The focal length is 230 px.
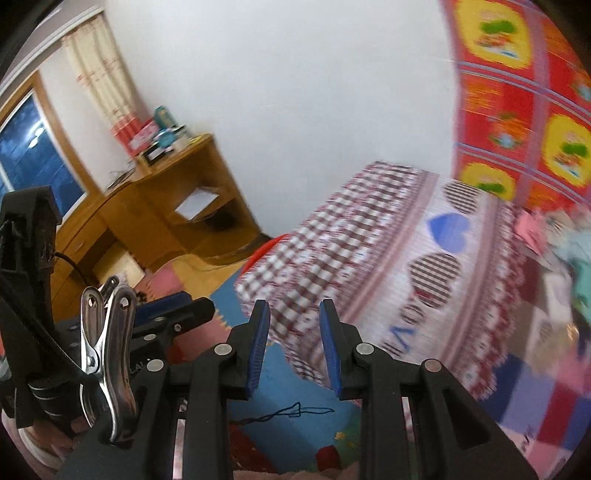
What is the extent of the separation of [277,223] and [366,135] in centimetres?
76.6

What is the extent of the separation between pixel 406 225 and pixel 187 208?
4.149 feet

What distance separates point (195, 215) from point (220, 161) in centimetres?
33.6

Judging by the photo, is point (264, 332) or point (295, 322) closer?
point (264, 332)

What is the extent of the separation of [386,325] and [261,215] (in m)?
1.085

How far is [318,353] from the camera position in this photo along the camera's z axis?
23.3 centimetres

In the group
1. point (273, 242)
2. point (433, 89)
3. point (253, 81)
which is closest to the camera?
point (433, 89)

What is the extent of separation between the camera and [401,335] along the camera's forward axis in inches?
8.54

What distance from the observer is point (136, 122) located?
4.107 feet

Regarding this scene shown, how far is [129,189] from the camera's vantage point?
121.4 cm

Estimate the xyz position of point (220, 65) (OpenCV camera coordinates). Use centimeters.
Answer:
(-24.7, -59.5, 53.5)

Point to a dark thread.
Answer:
(296, 412)

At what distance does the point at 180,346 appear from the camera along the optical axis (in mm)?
1149

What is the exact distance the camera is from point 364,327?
0.778 ft

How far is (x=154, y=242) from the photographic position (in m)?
1.553

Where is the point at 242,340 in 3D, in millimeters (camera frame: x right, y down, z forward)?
(-23, 39, 89)

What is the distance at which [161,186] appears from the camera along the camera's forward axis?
118.6 centimetres

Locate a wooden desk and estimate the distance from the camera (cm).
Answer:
[177, 207], 131.9 cm

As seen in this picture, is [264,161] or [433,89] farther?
[264,161]
